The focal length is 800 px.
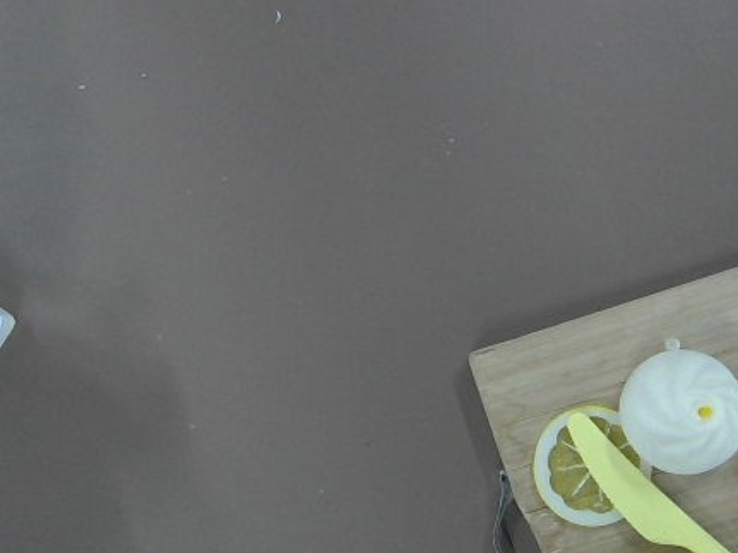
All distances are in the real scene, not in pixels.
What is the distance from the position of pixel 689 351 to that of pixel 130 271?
0.980ft

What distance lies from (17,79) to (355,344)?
25.1 centimetres

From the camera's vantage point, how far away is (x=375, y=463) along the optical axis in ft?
1.397

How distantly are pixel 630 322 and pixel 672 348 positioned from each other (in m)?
0.024

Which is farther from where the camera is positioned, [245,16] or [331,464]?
[245,16]

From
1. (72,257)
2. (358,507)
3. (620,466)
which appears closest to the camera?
(620,466)

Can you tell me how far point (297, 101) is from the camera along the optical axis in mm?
451

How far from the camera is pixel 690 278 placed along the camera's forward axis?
0.421m

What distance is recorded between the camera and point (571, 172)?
1.419 ft

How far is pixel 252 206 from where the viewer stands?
1.465 ft

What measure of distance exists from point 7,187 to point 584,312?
0.332 meters

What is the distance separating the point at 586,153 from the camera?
1.420ft

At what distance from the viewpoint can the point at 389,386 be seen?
430mm

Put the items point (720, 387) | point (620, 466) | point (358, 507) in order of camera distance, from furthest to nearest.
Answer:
1. point (358, 507)
2. point (620, 466)
3. point (720, 387)

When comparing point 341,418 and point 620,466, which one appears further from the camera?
point 341,418

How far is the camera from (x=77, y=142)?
459 mm

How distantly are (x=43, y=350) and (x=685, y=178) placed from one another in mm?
365

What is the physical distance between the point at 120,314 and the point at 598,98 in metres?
0.290

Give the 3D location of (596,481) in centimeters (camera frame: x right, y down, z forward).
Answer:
(11.3, 10.2, 39.2)

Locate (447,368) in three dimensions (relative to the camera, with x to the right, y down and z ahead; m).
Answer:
(0.042, 0.050, 0.428)

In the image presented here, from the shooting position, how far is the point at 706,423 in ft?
1.187

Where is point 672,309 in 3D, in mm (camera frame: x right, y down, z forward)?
(156, 17, 407)

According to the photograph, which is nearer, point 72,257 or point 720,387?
point 720,387
